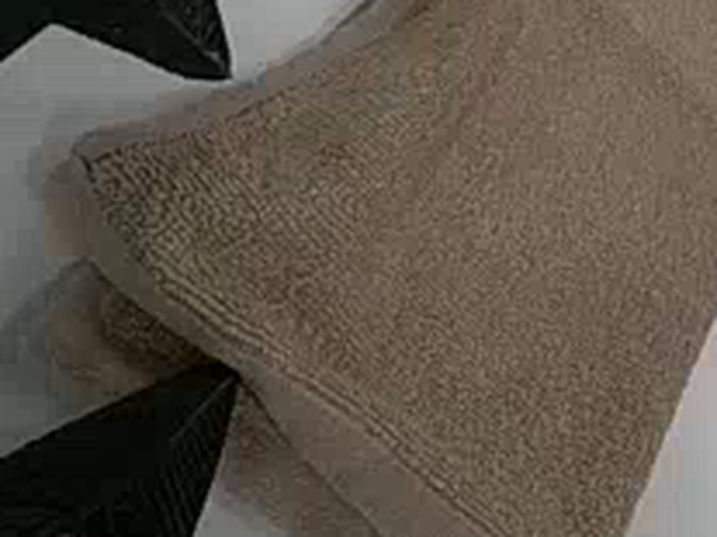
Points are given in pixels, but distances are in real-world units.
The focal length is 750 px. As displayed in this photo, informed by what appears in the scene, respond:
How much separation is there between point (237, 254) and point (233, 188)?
16mm

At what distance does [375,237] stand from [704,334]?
4.37 inches

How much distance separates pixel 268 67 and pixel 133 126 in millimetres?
43

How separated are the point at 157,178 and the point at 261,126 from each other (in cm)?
2.8

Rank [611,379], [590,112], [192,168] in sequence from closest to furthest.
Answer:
[192,168], [611,379], [590,112]

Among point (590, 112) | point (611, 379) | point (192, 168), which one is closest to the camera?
point (192, 168)

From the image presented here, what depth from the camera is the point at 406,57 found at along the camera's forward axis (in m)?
0.211

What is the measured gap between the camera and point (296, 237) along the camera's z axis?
7.38 inches

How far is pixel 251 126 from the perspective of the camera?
190 mm

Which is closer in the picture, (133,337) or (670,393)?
(133,337)

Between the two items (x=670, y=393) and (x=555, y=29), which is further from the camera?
(x=555, y=29)

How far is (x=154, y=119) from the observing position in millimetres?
204

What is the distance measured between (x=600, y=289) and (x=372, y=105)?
0.282 ft

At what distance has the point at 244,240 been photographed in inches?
7.20

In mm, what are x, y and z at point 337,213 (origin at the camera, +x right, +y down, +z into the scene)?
(-4, -14, 193)

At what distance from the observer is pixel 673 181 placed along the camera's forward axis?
0.237 metres

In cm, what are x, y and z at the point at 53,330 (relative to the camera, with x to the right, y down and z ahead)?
(-6.6, 1.3, 18.6)

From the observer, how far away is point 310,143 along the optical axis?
19.4cm

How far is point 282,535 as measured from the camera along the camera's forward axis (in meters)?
0.189

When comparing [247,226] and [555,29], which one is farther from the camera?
[555,29]

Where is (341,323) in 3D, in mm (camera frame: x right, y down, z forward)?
(-3, 13, 189)

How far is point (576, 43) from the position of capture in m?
0.242

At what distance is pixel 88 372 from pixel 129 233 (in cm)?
3.4
